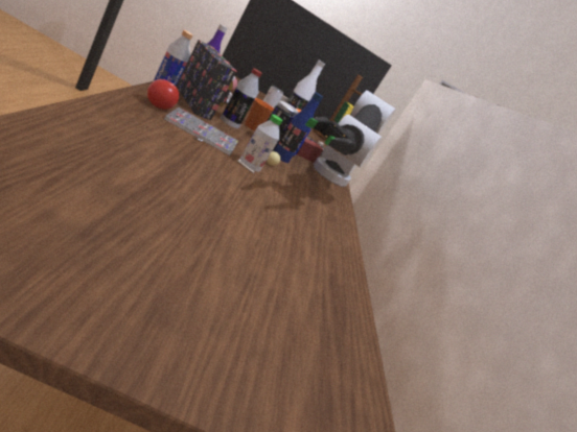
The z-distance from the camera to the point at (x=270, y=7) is 2.0 m.
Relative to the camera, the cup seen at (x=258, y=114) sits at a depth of 1.4 m.
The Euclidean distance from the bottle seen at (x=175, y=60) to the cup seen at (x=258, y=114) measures 0.3 m.
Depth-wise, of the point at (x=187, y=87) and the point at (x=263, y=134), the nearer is the point at (x=263, y=134).
